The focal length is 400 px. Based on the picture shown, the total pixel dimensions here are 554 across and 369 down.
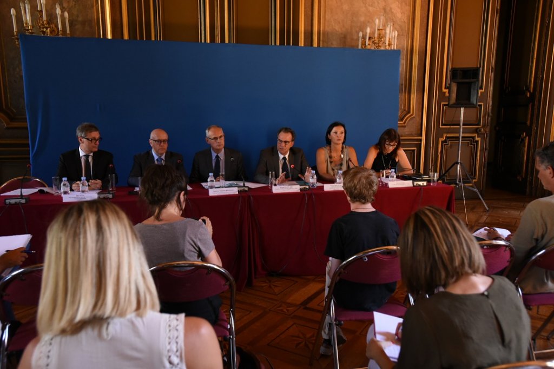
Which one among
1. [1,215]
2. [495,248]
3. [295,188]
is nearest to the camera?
[495,248]

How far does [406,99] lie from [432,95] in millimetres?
388

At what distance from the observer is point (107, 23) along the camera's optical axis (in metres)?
4.43

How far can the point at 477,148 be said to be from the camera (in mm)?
5859

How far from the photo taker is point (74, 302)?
784 mm

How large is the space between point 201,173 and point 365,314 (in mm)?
2363

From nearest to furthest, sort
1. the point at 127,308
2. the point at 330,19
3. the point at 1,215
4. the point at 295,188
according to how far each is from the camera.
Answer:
1. the point at 127,308
2. the point at 1,215
3. the point at 295,188
4. the point at 330,19

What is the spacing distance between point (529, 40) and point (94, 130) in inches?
241

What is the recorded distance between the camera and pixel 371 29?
5.27 meters

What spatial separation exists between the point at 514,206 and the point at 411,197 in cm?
334

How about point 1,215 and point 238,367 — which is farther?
point 1,215

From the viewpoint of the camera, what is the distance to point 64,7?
14.2ft

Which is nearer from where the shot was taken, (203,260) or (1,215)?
(203,260)

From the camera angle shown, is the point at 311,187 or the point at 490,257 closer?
the point at 490,257

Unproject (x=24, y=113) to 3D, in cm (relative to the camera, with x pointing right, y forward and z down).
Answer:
(-277, 438, -78)

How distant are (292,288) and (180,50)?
274cm

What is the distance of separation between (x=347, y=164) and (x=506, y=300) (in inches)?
114

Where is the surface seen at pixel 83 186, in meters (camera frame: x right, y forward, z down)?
(-1.34, 2.77, 0.01)

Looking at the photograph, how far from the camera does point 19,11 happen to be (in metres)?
4.23

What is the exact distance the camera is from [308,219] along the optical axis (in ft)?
9.69

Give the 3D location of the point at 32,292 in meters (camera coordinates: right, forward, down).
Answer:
(-0.86, 1.41, 0.38)

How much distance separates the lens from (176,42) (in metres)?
4.14

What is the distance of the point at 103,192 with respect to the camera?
2834 millimetres
